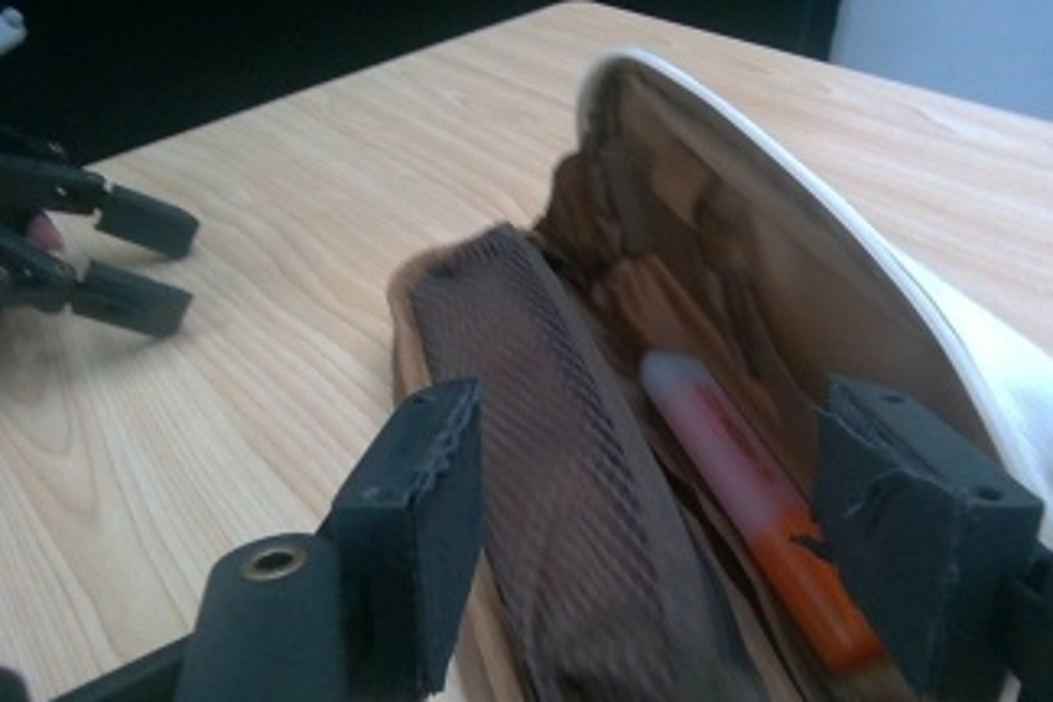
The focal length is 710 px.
(1) What width must the gripper clear to close on the orange highlighter, in m? Leave out the unit.
Solution: 0.021
(2) Depth estimate for the orange highlighter, please. (in m) Leave out the unit.
Solution: 0.204
(3) How far apart, point to point, are the orange highlighter at pixel (755, 495) and the brown pencil case at pixel (641, 674), in m? Leave out the unit.
Solution: 0.076
